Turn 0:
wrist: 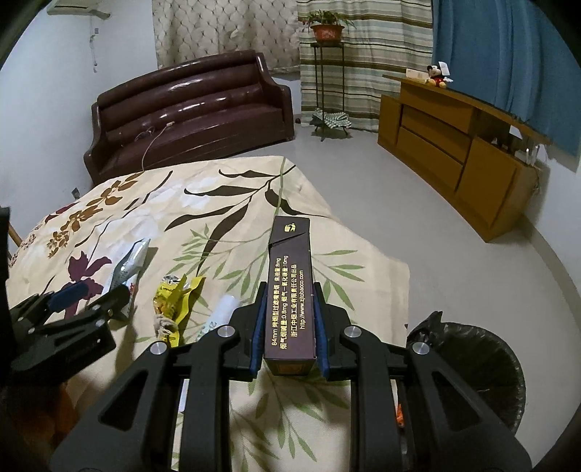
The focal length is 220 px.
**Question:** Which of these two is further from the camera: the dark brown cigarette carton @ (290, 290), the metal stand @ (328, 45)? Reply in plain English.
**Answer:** Between the metal stand @ (328, 45) and the dark brown cigarette carton @ (290, 290), the one that lies farther from the camera is the metal stand.

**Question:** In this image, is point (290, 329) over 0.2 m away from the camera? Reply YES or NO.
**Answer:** NO

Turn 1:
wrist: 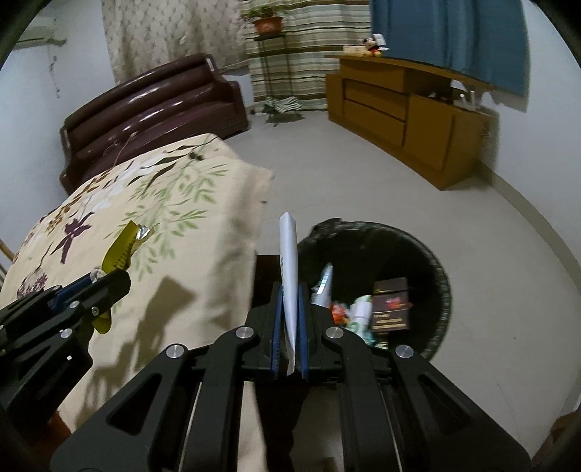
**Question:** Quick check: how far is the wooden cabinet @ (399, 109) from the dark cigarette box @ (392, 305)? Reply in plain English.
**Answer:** The vector from the wooden cabinet @ (399, 109) to the dark cigarette box @ (392, 305) has a length of 1.311 m.

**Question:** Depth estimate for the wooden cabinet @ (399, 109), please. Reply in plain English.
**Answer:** The wooden cabinet @ (399, 109) lies at roughly 1.111 m from the camera.

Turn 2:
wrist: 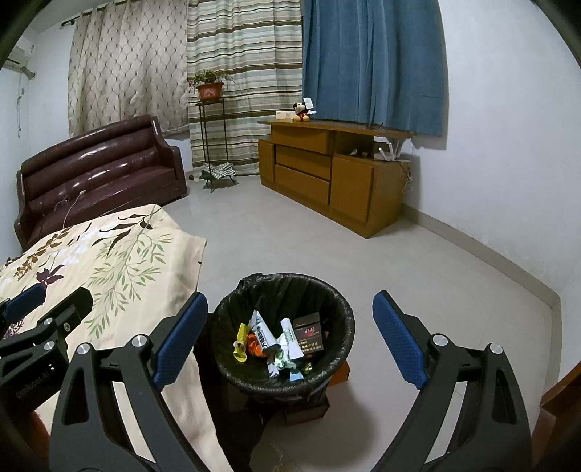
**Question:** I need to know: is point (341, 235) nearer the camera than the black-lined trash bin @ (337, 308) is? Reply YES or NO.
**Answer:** NO

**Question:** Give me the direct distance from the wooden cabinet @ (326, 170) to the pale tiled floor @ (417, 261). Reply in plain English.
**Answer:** distance from the wooden cabinet @ (326, 170) to the pale tiled floor @ (417, 261) is roughly 0.849 m

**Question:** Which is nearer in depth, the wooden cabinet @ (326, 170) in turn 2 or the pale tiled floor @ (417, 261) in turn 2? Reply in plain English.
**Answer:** Out of the wooden cabinet @ (326, 170) in turn 2 and the pale tiled floor @ (417, 261) in turn 2, closest to the camera is the pale tiled floor.

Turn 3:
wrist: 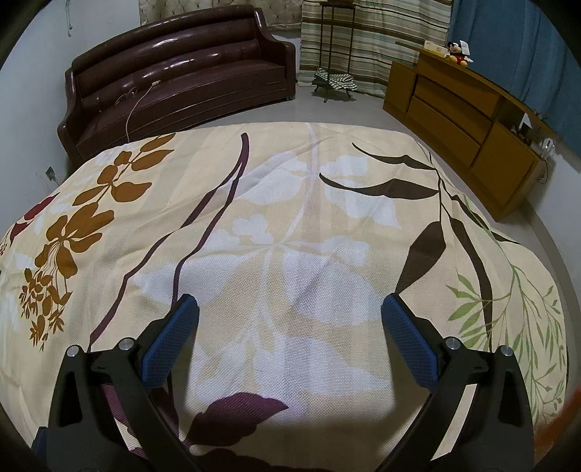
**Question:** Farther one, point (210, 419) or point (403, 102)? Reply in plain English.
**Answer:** Between point (210, 419) and point (403, 102), the object deeper in the scene is point (403, 102).

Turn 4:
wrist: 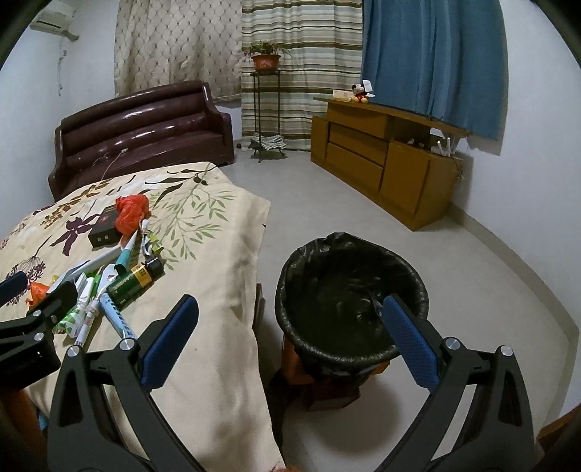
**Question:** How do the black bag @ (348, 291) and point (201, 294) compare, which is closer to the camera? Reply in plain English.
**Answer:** Between the black bag @ (348, 291) and point (201, 294), the one that comes first in depth is point (201, 294).

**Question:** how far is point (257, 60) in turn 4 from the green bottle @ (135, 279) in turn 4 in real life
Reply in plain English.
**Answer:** The 3D distance between the green bottle @ (135, 279) in turn 4 and point (257, 60) in turn 4 comes to 2.295 m.

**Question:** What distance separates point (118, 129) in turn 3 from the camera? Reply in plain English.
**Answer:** The z-distance from the camera to point (118, 129) in turn 3 is 1.024 m.

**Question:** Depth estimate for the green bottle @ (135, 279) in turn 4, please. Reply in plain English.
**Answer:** The distance from the camera to the green bottle @ (135, 279) in turn 4 is 0.185 m.

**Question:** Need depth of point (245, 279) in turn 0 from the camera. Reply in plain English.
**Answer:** In camera coordinates, point (245, 279) in turn 0 has a depth of 0.182 m.

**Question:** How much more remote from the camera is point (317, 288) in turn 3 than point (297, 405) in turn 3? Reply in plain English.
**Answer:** Taking point (297, 405) in turn 3 as the reference, point (317, 288) in turn 3 is farther away by 0.033 m.

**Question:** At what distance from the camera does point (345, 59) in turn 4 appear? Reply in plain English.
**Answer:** Point (345, 59) in turn 4 sits 1.774 m from the camera.

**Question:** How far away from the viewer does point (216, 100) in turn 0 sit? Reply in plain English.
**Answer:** The distance between the lens and point (216, 100) in turn 0 is 1.810 m.

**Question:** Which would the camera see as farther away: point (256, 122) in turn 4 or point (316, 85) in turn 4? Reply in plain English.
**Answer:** Between point (256, 122) in turn 4 and point (316, 85) in turn 4, the greater distance from the camera belongs to point (256, 122) in turn 4.

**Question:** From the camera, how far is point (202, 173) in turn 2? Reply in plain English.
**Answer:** The depth of point (202, 173) in turn 2 is 2.250 m.

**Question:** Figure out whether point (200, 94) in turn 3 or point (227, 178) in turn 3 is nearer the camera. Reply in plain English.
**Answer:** Between point (227, 178) in turn 3 and point (200, 94) in turn 3, the lens is nearest to point (227, 178) in turn 3.

